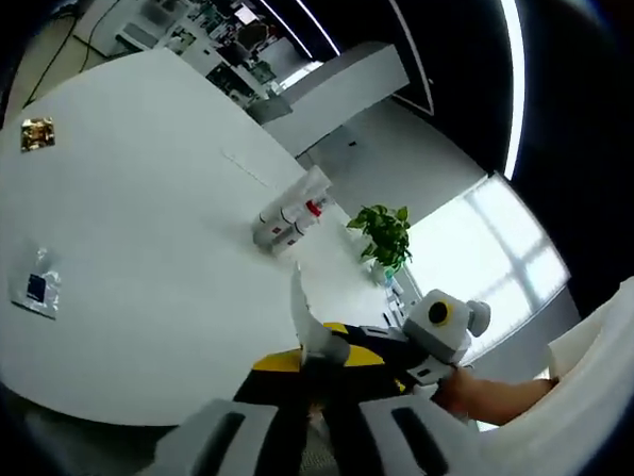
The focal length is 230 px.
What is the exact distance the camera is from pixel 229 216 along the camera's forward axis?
0.411 m

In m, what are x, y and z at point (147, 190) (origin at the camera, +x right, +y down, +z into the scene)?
(-0.248, -0.071, 0.254)

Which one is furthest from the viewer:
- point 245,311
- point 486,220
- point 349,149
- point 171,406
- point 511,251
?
point 349,149

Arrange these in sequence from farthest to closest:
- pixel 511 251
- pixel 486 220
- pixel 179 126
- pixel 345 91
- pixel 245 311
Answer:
pixel 345 91 → pixel 486 220 → pixel 511 251 → pixel 179 126 → pixel 245 311

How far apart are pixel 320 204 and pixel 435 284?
2.267 metres

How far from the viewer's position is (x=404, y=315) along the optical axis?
1445mm

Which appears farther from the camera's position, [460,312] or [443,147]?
[443,147]

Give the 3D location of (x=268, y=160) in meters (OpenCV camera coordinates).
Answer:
(-0.190, -0.306, 0.833)

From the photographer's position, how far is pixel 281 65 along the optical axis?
13.696ft

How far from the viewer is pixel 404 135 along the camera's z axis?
3.018 m

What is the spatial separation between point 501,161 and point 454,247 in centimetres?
142.2

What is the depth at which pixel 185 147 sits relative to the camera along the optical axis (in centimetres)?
39.0

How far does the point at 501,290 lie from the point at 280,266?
2502 millimetres

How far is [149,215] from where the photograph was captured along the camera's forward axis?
24.0 centimetres

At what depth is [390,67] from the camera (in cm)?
228.0

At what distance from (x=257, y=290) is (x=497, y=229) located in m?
2.758

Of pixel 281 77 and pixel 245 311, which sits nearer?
pixel 245 311

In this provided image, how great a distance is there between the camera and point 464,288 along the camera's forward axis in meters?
2.024

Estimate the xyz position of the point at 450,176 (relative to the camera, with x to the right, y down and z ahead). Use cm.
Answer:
(174.7, -81.8, 249.2)

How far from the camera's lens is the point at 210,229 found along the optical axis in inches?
13.53

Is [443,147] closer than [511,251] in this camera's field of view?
No

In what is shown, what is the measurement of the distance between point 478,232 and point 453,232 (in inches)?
12.46

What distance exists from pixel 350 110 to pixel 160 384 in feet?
10.768
